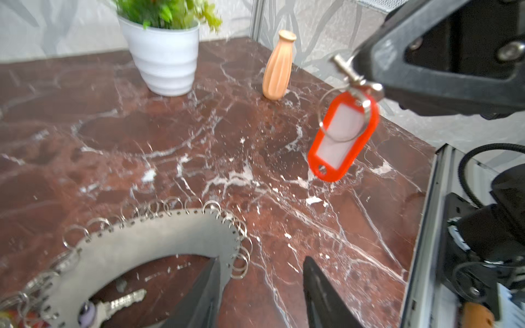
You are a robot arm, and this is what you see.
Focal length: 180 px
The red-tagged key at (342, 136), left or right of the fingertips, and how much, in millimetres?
Right 40 millimetres
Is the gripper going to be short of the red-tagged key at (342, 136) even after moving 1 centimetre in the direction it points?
Yep
